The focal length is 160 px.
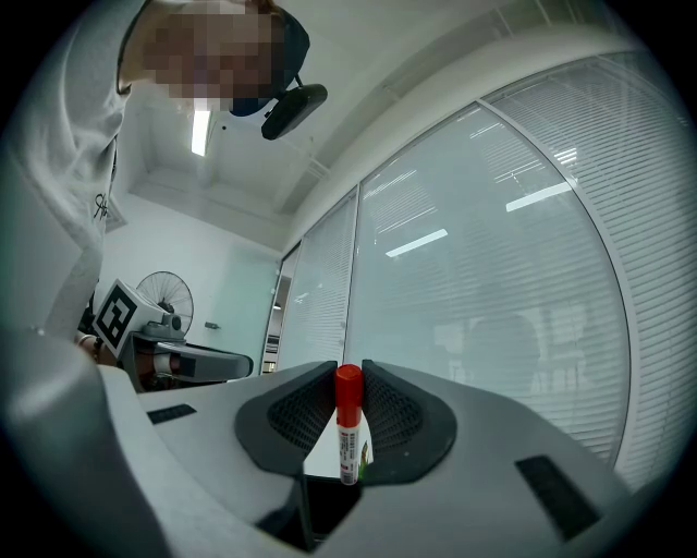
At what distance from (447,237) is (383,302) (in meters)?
0.386

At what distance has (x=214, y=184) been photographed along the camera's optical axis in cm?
223.4

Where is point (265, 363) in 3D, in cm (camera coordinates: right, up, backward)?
(-128.8, -125.1, -219.2)

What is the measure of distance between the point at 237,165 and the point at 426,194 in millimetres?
3017

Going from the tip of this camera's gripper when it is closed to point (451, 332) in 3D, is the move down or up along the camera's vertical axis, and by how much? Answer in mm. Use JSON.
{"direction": "down", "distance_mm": 115}

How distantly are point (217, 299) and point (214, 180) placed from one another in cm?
217.9

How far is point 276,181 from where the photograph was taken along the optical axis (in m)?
2.450

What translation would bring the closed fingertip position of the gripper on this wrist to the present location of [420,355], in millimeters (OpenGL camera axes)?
(259, -212, -424)

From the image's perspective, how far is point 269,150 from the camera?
1.954 metres

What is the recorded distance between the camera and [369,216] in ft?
3.412

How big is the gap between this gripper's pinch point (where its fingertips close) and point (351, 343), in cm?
76.6

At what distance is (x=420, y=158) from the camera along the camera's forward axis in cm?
80.7

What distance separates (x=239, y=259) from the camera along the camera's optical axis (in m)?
2.309

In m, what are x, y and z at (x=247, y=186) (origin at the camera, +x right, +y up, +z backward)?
(-1.885, 1.740, -2.512)

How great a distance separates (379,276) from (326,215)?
1.165 m

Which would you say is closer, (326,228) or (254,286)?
(326,228)

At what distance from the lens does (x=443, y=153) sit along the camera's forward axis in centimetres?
67.9

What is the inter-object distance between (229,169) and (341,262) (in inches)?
112.57

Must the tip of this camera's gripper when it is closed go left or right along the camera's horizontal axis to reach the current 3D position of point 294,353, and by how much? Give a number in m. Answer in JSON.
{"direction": "left", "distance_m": 0.462}

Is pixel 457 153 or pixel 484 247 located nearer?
pixel 484 247

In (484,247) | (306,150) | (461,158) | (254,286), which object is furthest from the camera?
(254,286)

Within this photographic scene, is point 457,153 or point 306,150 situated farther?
point 306,150

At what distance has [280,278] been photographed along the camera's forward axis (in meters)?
2.635

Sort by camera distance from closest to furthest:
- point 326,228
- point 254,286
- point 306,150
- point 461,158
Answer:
point 461,158, point 326,228, point 306,150, point 254,286

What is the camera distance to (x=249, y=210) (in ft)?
8.540

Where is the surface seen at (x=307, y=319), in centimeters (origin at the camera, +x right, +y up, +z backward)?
(-33.9, -31.1, -127.9)

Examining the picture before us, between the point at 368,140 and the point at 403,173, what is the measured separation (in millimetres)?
1068
